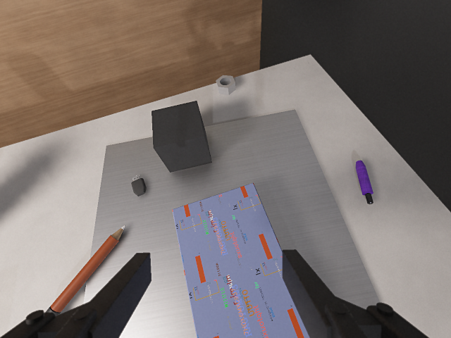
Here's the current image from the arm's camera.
**Work out how far the gripper fingertips are from the nut. Give it in millimeters. Roughly is fine. Use a full sentence.**
The nut sits 279 millimetres from the gripper's fingertips.

**Find the offset of the box near (235, 268) from the fingertip point, expressed in the gripper frame. Give it in millimeters. Roughly is fine. Use a full sentence.**
The move that takes the tool tip to the box near (235, 268), in its own frame, is 13 millimetres right, 34 millimetres down and 57 millimetres forward.

**How far forward, along the gripper's axis, is the plug near (364, 181) from the tips of the jaws? Give it in millimeters. Roughly is fine. Use a full sentence.**
The approach depth from the fingertips to the plug near (364, 181) is about 109 millimetres.

**how much sideways and how much vertical for the gripper to target the plug near (364, 181)
Give it in millimeters. Roughly is fine. Use a full sentence.**
In the wrist camera view, aligning the jaws with the plug near (364, 181) takes a move of 151 millimetres right and 32 millimetres up.

**If the gripper moves 200 millimetres in the direction it points, is it still short of the pen, or not? (Y/N)**
N

**Quick one: is pixel (254, 154) leftward of the tool tip? (Y/N)**
N

**To center the gripper's aim on the pen, which vertical direction in the camera picture? Use a full sentence.**
To aim directly at the pen, the end effector must shift, in its own camera frame, down.

